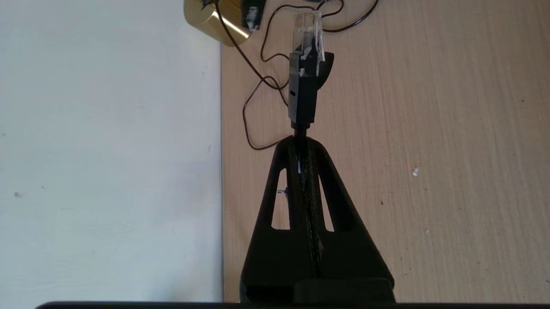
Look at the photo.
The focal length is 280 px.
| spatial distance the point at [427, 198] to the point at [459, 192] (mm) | 38 |
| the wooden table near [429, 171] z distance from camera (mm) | 380 |
